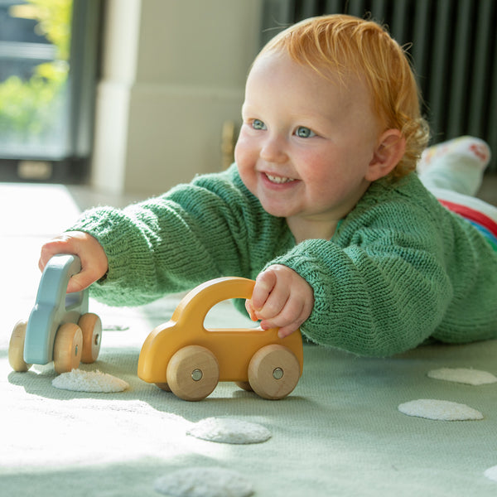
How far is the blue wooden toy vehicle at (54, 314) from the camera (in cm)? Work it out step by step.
Endpoints: (59, 254), (59, 374)
True size ≈ 9.3 cm
Size in pixels = 374 − 254 = 120 px
Focal length ≈ 1640 px
Depth = focal length × true size / size in pixels = 1640 × 9.3 / 120 = 127.1 cm
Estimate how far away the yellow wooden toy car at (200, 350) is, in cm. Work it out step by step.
Endpoints: (139, 354), (303, 353)
True size ≈ 12.7 cm
Size in pixels = √((303 − 139)² + (354 − 353)²) = 164 px
Depth = focal length × true size / size in pixels = 1640 × 12.7 / 164 = 127.0 cm
